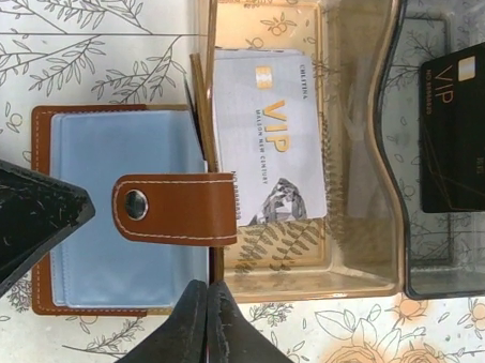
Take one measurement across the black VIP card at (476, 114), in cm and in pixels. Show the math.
True size: about 8.3 cm
Endpoints: (476, 45), (476, 210)
Size in pixels = 210 - 45 = 165 px
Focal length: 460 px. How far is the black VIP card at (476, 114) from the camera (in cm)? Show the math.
Distance from the camera = focal length * true size / size in pixels = 460 * 8.3 / 165 = 23.1 cm
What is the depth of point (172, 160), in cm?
22.3
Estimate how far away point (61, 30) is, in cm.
23.2
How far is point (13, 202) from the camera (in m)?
0.165
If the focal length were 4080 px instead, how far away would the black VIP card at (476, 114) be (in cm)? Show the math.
Distance from the camera = focal length * true size / size in pixels = 4080 * 8.3 / 165 = 205.2 cm
